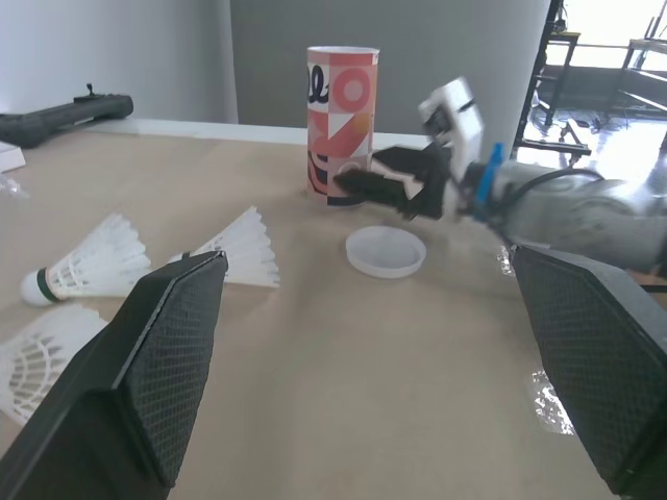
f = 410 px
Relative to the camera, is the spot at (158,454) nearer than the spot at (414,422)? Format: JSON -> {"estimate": true}
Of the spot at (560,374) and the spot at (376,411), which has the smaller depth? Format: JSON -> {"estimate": "spot at (560,374)"}
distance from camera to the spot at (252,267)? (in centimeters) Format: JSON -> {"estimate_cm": 29.8}
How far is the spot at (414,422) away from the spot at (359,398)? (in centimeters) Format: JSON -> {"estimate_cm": 3.3}
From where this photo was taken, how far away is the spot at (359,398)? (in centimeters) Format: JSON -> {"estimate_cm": 23.8}
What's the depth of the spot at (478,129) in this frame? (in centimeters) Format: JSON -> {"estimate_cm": 36.1}
